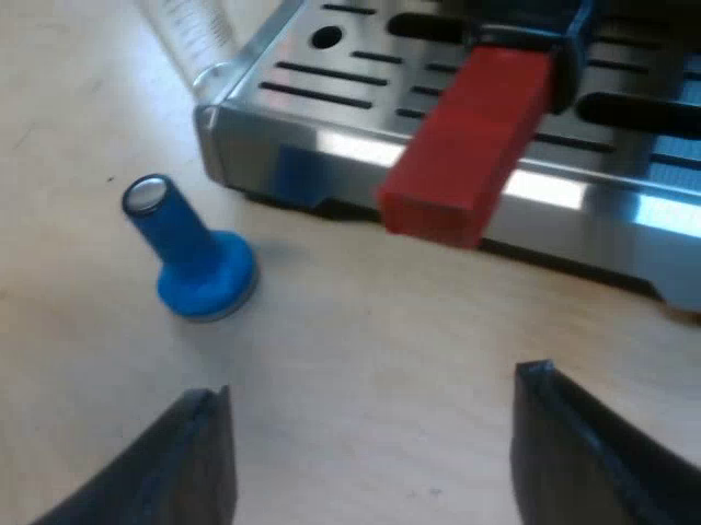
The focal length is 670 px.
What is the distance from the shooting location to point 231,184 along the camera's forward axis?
359 millimetres

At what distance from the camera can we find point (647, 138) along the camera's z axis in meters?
0.26

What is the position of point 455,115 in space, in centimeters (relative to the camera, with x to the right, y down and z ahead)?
(2.1, -3.6, 15.1)

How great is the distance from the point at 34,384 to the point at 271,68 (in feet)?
0.66

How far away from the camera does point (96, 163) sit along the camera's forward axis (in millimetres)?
429

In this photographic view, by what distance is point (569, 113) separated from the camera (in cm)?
27.8

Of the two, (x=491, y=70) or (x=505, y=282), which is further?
(x=505, y=282)

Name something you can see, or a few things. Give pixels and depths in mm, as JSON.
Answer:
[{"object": "blue tamper", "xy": [193, 263], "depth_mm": 316}, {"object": "table", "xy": [362, 361], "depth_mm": 301}]

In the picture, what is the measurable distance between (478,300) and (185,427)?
220 millimetres

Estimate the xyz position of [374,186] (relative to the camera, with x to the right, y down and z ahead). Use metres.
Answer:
(0.006, -0.041, 0.306)

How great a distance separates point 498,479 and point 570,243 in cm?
9.7

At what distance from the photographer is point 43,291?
1.231 ft

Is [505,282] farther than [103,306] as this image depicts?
No

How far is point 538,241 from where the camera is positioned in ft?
0.91

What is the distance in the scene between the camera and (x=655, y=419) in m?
0.26

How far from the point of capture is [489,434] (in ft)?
0.88

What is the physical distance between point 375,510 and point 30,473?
0.540ft
